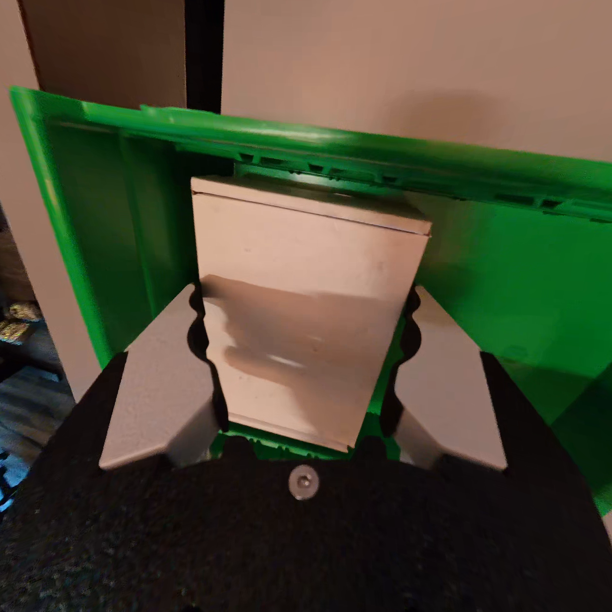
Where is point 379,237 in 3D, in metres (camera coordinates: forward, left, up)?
(0.107, -0.031, 0.028)

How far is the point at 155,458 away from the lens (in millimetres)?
58

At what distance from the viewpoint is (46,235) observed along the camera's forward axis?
0.687 feet

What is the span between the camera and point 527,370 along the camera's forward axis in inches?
7.24

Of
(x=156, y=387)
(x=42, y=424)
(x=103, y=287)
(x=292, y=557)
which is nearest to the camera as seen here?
(x=292, y=557)

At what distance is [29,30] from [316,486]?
0.858 feet

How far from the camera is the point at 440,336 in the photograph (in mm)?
93

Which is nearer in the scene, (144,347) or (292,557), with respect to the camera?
(292,557)

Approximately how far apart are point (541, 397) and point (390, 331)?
158 mm

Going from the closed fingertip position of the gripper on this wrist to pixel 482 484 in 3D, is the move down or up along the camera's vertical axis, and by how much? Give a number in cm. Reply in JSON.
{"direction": "down", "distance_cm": 5.2}

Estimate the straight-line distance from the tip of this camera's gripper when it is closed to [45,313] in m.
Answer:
0.281

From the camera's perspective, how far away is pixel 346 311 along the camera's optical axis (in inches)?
4.96

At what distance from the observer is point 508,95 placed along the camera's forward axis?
121mm

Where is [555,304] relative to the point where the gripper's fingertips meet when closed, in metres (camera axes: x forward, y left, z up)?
(0.006, -0.154, -0.014)

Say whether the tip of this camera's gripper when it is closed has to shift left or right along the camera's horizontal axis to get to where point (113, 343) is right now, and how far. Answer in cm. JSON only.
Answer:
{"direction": "left", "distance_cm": 8.2}

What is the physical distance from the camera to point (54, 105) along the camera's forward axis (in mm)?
68

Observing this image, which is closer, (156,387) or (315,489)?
(315,489)

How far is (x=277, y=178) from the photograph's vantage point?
0.490ft

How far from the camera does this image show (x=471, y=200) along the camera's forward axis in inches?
5.51

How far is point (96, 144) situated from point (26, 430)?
3104 mm

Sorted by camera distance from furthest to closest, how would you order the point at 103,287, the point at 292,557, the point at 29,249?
1. the point at 29,249
2. the point at 103,287
3. the point at 292,557

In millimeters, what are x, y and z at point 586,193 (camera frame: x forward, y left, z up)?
(64, -70, 28)

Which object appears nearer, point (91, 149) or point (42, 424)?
point (91, 149)

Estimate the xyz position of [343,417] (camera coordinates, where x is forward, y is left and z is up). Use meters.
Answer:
(0.161, -0.024, -0.070)

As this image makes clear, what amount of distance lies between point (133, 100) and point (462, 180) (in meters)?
0.186

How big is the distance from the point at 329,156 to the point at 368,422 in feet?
0.693

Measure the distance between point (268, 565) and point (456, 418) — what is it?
53 millimetres
